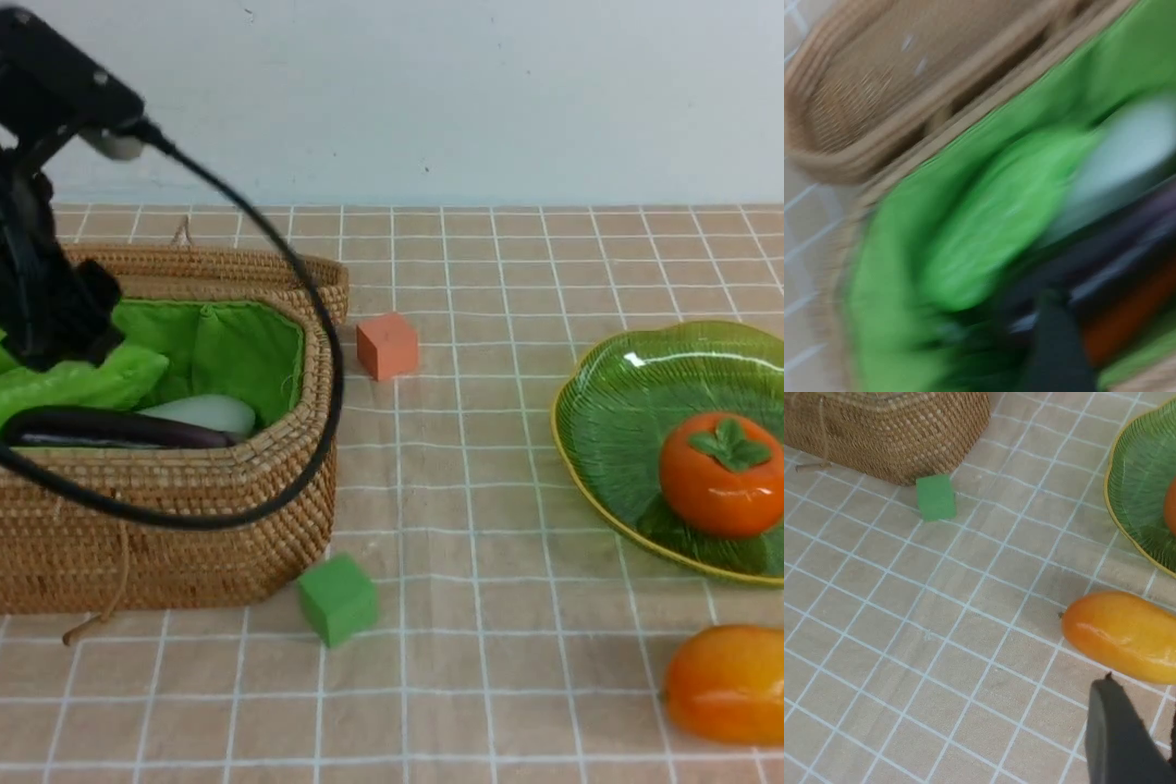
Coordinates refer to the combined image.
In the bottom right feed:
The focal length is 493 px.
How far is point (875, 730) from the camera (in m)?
0.447
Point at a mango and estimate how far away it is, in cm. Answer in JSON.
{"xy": [1136, 642], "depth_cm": 39.4}
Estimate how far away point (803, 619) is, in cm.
51.0
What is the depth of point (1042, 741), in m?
0.421
